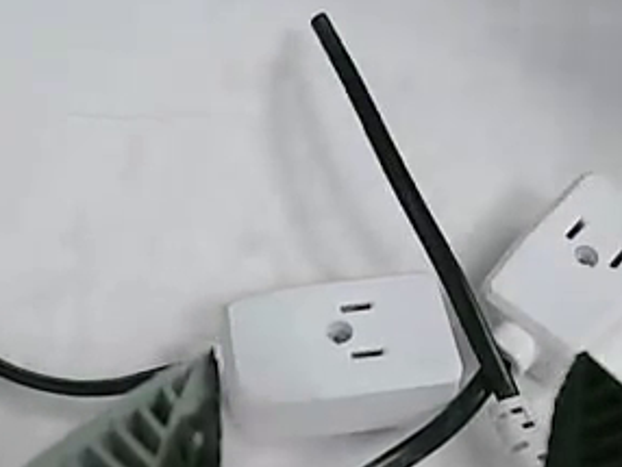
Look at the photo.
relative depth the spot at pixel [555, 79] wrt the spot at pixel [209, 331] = 5cm
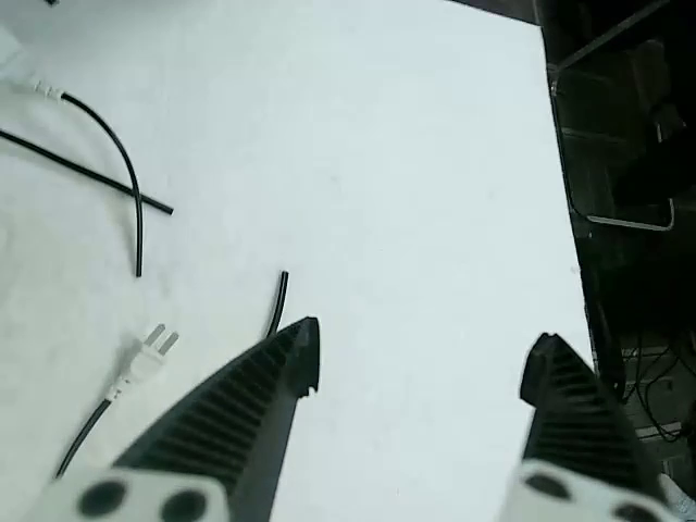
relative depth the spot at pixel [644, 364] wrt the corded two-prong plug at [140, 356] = 105cm
